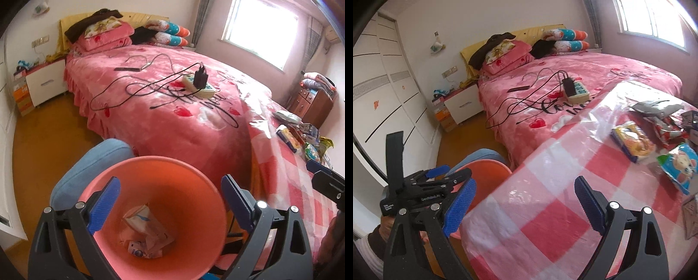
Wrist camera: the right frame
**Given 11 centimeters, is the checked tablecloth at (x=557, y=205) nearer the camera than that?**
No

